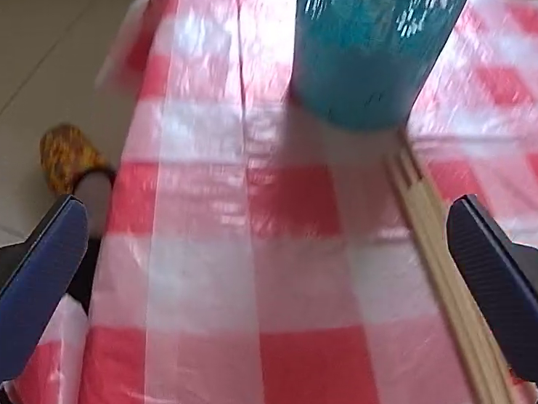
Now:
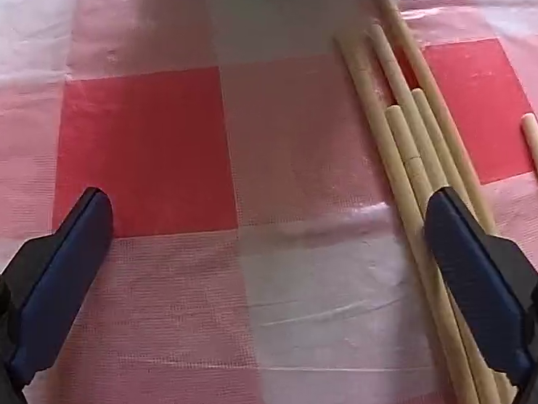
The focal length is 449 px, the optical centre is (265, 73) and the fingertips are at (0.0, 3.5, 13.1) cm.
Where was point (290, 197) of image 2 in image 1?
[366, 226]
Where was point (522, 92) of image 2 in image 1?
[479, 186]
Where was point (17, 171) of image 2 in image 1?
[222, 206]
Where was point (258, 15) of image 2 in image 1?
[344, 141]
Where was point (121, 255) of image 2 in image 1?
[288, 247]
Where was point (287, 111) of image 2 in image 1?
[361, 188]
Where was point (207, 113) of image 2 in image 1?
[324, 186]
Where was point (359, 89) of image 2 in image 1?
[394, 181]
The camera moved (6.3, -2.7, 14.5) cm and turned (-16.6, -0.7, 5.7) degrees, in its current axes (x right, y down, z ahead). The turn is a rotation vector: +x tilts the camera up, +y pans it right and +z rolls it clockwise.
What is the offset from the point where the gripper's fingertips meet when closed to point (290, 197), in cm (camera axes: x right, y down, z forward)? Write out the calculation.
Match in image 1: (366, 226)
Lens distortion: too large to triangulate
Depth by eye ≈ 12.6 cm
Right of the camera = (x - centre x) × depth / focal length = (290 - 265) × 12.6 / 449 = 0.7 cm
Down from the camera = (y - centre y) × depth / focal length = (197 - 73) × 12.6 / 449 = 3.5 cm
From the fingertips = (right, down, depth) - fingertips = (0.7, 3.5, 12.6) - (0.0, 3.5, 13.1) = (0.7, 0.0, -0.5) cm
Would closing now pinch that exact spot? yes
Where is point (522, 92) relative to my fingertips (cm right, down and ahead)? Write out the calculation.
Match in image 1: (479, 186)
Lens distortion: too large to triangulate
Depth by eye ≈ 14.8 cm
Right of the camera ≈ 9.6 cm
Down from the camera ≈ 0.7 cm
From the fingertips = (right, down, depth) - fingertips = (9.6, 0.7, 14.8) - (0.0, 3.5, 13.1) = (9.6, -2.8, 1.7) cm
Would closing now pinch that exact spot? no
